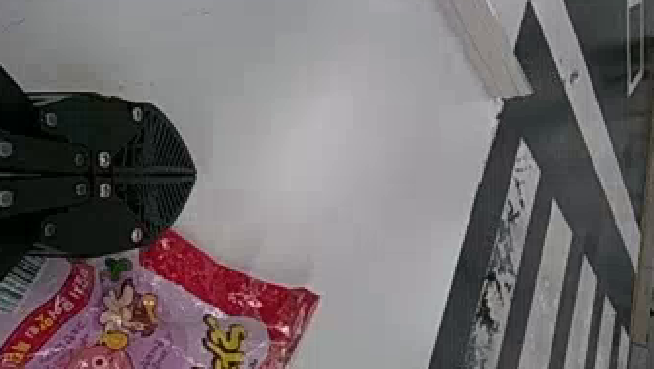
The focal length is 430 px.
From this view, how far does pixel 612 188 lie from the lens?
4.384 m

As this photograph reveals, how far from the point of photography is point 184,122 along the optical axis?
0.246m

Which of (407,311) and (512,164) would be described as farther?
(512,164)

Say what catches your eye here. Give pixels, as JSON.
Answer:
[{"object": "bag", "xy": [223, 328]}]

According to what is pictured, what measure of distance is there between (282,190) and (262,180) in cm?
1.8

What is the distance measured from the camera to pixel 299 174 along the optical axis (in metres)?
0.310

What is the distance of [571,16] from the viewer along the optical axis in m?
3.355

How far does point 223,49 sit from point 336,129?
0.112 meters

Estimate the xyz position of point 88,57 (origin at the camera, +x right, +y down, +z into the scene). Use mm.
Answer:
(-120, -64, 208)

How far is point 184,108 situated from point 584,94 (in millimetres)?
4151

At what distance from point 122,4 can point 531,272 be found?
2975mm

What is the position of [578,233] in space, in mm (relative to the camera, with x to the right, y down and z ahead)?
(2079, 402, 3525)

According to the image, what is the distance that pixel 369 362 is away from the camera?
37.0 centimetres

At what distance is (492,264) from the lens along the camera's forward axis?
7.633ft

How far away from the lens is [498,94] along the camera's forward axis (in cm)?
53.5

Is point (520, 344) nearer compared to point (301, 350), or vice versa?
point (301, 350)

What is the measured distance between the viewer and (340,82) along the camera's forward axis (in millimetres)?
341
